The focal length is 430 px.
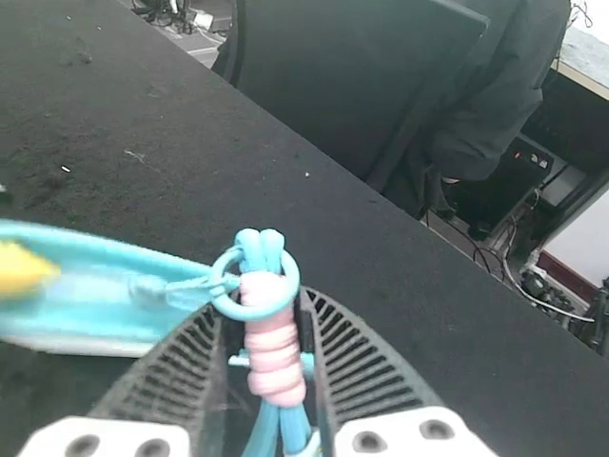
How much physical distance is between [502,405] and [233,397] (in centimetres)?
21.2

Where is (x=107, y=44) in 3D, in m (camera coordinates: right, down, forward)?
(-0.231, -0.216, 0.520)

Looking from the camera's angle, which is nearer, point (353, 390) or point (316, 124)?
point (353, 390)

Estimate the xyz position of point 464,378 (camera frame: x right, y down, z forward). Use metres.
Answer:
(0.133, 0.124, 0.348)

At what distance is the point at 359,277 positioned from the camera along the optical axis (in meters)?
0.386

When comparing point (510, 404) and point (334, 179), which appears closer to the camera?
point (510, 404)

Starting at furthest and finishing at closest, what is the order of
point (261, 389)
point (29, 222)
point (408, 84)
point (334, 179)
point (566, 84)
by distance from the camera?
point (566, 84)
point (408, 84)
point (334, 179)
point (29, 222)
point (261, 389)

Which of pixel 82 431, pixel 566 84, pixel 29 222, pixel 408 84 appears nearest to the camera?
pixel 82 431

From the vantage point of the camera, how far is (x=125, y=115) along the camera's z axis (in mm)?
446

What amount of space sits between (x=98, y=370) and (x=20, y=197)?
0.164 meters

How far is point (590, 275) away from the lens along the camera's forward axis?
145.3cm

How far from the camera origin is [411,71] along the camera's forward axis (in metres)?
0.640

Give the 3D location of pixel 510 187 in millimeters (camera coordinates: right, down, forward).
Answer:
(619, -109, 1271)

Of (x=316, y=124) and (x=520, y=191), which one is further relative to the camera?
(x=520, y=191)

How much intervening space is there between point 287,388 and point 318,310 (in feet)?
0.073

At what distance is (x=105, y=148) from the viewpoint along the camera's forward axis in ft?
1.340

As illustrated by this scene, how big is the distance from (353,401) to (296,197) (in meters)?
0.352

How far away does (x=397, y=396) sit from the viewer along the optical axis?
8.5cm

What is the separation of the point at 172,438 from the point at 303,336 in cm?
5.0

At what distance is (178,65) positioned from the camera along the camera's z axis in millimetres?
528

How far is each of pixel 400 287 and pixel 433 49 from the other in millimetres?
383

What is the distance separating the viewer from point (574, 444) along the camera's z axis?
1.096 feet

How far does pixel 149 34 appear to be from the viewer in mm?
558
